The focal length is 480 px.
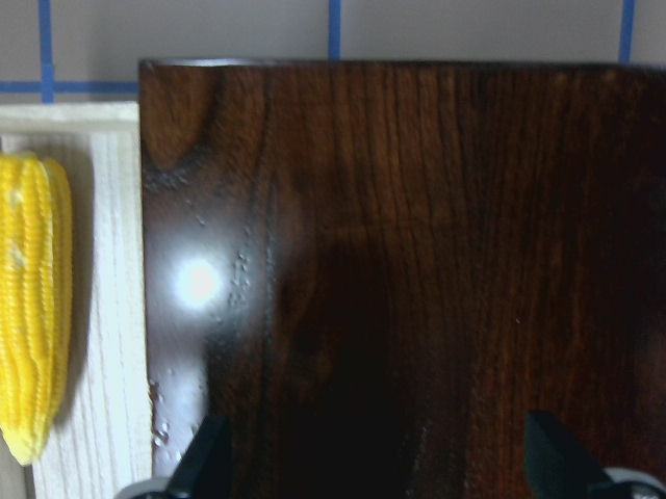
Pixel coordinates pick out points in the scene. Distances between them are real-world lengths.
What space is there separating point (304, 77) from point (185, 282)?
9.6 centimetres

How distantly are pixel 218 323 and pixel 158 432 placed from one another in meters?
0.058

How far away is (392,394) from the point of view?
20.9 cm

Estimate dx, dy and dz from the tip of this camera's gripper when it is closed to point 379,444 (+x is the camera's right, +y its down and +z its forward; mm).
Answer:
(7, 28, 52)

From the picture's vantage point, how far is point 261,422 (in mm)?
211

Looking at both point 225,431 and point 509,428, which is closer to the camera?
point 225,431

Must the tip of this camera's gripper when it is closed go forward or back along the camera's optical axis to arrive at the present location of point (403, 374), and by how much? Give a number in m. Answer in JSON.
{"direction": "forward", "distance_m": 0.047}

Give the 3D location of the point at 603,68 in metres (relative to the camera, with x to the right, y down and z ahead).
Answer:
(0.104, -0.072, 0.187)

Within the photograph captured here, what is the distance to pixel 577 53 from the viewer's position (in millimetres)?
411

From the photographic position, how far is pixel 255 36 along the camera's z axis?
1.344 feet

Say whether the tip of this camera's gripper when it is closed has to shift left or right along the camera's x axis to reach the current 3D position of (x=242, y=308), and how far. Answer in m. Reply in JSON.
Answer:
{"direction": "left", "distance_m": 0.052}

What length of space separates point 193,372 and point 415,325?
98mm

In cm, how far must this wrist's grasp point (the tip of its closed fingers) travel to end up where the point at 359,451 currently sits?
6.1

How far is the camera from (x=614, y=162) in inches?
7.59

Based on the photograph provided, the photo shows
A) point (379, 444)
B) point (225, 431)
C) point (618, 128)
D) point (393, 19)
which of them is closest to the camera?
point (225, 431)

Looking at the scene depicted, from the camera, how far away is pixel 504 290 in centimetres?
20.1

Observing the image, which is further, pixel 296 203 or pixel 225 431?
pixel 296 203

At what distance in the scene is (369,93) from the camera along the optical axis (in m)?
0.191

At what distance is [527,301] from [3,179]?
0.268 metres

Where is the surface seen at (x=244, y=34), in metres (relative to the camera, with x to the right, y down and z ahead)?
(-0.078, -0.184, 0.409)

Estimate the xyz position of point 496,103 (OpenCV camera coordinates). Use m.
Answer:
(0.063, -0.058, 0.190)

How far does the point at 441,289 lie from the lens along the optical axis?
0.660ft

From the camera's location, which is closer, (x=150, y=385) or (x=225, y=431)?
(x=225, y=431)

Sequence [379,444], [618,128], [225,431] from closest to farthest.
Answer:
1. [225,431]
2. [618,128]
3. [379,444]

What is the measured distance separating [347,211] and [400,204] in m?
0.022

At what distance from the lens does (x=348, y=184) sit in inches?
7.67

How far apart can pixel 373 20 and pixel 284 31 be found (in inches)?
2.95
